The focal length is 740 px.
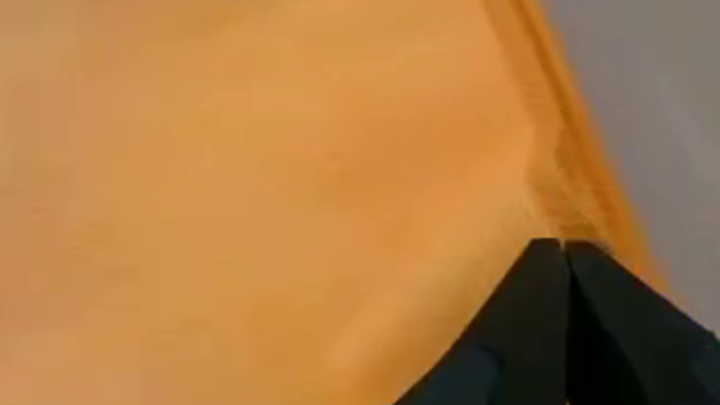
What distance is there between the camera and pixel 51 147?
0.650 feet

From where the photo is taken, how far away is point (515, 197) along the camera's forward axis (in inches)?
5.57

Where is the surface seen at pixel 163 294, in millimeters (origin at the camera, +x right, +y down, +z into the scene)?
(-39, 19, 165)

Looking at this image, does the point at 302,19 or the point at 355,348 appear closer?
the point at 355,348

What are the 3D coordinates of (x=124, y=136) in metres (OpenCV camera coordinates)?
(-0.056, -0.017, 0.193)

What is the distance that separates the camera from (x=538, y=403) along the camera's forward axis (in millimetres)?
62

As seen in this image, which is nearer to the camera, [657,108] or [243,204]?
[657,108]

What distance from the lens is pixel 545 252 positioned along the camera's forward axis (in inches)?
3.89

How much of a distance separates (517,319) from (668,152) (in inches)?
3.21

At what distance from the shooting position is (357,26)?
0.604ft

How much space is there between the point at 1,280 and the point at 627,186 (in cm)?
13.8

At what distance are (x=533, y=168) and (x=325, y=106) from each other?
54 millimetres

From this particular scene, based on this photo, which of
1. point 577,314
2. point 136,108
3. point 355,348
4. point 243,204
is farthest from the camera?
point 136,108

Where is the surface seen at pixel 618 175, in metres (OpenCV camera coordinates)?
(0.052, -0.005, 0.143)

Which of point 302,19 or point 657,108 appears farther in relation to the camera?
point 302,19

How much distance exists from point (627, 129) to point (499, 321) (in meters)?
0.085

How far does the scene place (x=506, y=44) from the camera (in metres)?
0.163

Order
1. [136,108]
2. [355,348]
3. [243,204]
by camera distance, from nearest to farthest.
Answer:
[355,348], [243,204], [136,108]

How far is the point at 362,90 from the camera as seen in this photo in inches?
6.78

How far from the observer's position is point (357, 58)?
0.584ft

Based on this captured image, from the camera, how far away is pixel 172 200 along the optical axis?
0.580 feet

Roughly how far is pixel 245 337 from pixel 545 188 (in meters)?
0.065

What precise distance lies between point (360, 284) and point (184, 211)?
0.049 meters
